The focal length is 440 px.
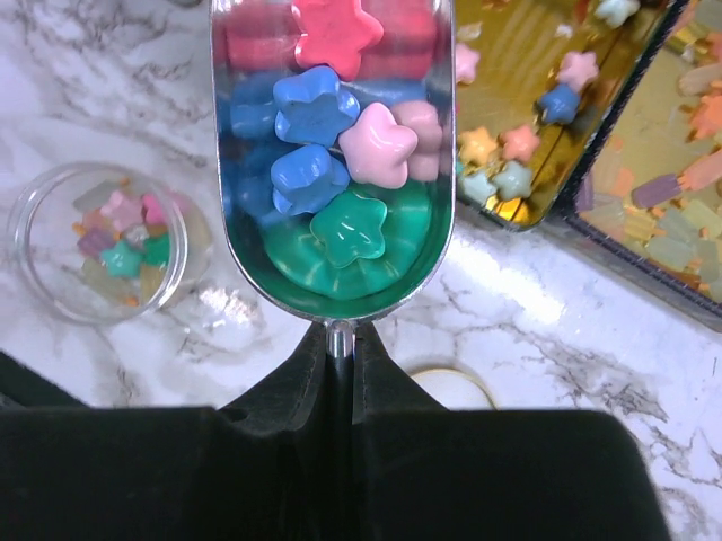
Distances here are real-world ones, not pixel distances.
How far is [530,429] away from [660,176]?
307mm

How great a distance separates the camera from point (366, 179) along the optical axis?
116 mm

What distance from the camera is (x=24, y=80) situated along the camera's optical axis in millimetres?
266

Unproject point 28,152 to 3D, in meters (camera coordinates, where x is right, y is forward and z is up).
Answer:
(-0.207, 0.270, 0.074)

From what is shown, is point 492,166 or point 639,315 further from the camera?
point 639,315

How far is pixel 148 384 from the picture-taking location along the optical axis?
28.5 cm

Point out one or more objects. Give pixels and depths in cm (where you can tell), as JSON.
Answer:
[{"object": "metal scoop", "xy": [249, 148], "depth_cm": 11.6}, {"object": "small clear jar", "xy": [99, 241]}]

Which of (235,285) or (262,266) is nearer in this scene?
(262,266)

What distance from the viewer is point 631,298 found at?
0.958 ft

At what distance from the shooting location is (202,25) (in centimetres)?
26.6

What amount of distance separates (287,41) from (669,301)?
11.28 inches

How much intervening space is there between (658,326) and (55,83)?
41.5 cm

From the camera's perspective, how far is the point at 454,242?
0.284 metres

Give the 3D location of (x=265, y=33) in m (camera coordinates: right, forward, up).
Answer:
(-0.024, 0.109, 0.060)

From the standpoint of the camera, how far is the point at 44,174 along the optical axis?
271 mm

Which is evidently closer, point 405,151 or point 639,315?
point 405,151

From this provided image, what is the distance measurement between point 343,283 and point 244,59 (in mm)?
62

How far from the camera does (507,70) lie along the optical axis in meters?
0.270
